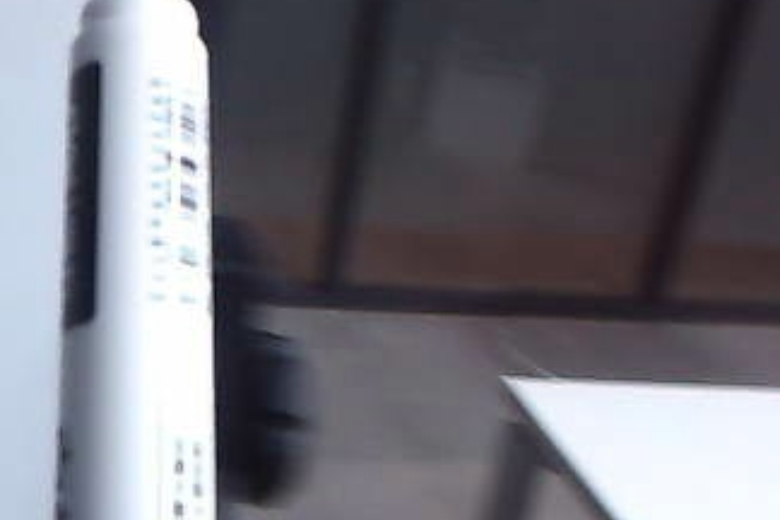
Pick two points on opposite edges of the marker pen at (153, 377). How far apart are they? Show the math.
True span ≈ 1.4 cm
Edges: (64, 374), (211, 380)
Span in pixels = √((211 - 64)² + (380 - 374)²) = 147 px
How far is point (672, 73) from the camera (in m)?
3.225
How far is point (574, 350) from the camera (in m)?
3.262
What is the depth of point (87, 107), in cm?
11.1
